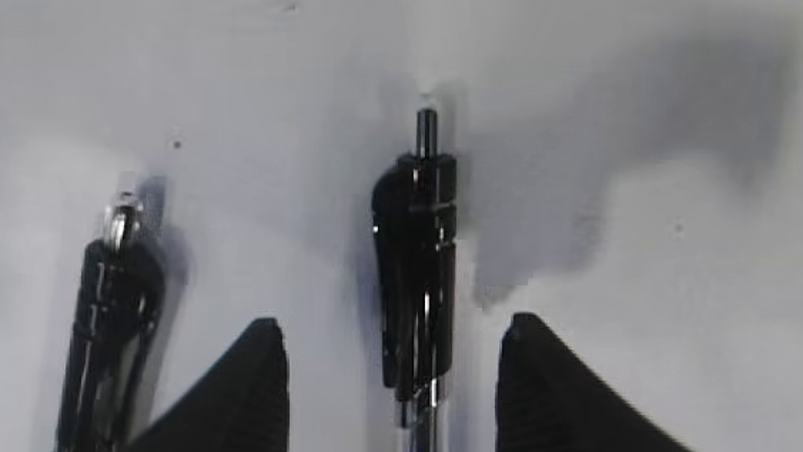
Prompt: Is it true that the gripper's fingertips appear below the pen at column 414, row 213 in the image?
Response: Yes

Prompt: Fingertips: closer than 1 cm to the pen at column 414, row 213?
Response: No

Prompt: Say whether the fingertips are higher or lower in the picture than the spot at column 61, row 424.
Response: Higher

